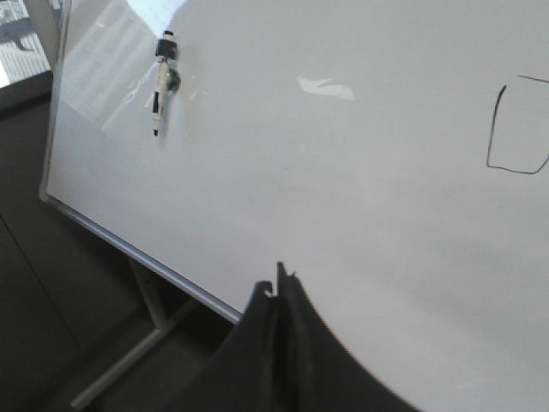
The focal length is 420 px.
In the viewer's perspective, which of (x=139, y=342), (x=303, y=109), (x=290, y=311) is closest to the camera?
(x=290, y=311)

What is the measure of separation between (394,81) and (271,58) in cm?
15.0

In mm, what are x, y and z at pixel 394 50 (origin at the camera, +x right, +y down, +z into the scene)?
(114, -136, 396)

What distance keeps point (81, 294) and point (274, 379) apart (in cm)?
117.2

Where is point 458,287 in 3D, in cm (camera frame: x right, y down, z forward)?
(16.5, 8.1, 37.6)

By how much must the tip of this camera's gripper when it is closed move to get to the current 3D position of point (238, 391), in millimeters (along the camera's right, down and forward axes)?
(-8, -2, -51)

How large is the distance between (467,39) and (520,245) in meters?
0.176

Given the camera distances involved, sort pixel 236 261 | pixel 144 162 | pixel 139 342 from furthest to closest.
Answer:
pixel 139 342 > pixel 144 162 > pixel 236 261

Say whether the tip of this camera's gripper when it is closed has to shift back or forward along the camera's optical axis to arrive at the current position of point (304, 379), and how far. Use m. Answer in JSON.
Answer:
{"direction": "back", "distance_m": 0.047}

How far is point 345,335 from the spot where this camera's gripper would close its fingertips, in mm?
358

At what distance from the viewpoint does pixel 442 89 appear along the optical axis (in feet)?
1.225

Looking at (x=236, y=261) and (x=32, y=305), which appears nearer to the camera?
(x=236, y=261)

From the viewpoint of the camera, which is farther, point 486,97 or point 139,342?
point 139,342

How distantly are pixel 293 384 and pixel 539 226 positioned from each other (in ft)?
1.111

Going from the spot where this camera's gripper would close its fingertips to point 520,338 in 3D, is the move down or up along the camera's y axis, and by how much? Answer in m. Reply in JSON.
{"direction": "down", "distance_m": 0.085}

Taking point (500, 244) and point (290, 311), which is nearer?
point (290, 311)

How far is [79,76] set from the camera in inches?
27.84

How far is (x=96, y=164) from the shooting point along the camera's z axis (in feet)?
2.279

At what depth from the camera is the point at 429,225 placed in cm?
38.7

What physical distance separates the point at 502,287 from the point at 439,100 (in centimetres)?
16.7

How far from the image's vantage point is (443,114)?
37.4 cm

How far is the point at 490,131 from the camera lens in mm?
353

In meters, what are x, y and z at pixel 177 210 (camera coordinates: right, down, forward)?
(-0.131, 0.020, 0.589)

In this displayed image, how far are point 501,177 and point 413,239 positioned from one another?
9.2 centimetres

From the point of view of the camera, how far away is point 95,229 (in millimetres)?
704

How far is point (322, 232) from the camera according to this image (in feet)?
1.490

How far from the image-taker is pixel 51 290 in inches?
41.20
